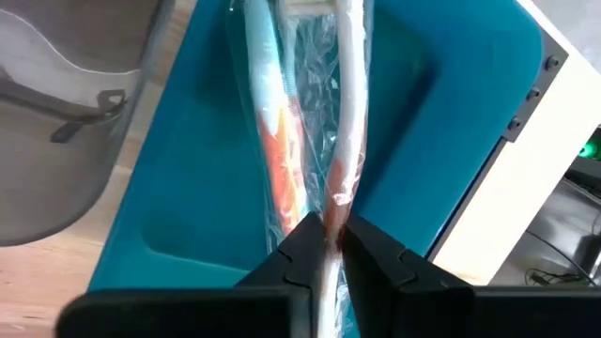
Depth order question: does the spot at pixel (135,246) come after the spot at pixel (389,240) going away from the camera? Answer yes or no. yes
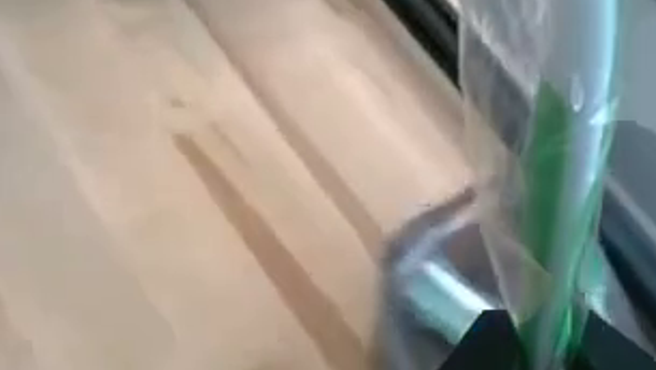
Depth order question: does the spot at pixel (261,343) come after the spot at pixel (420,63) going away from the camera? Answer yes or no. no
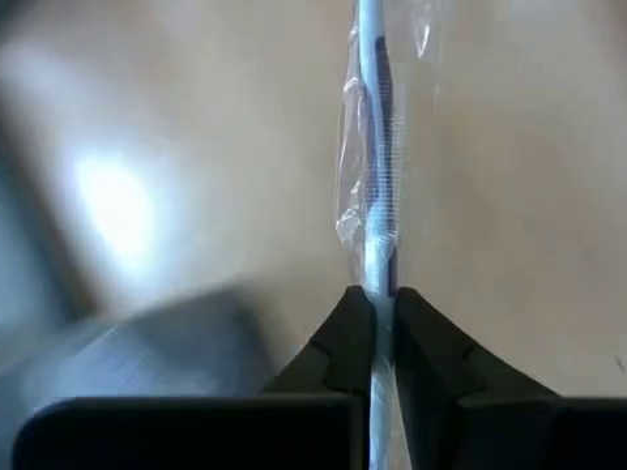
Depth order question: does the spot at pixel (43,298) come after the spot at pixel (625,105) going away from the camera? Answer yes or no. yes
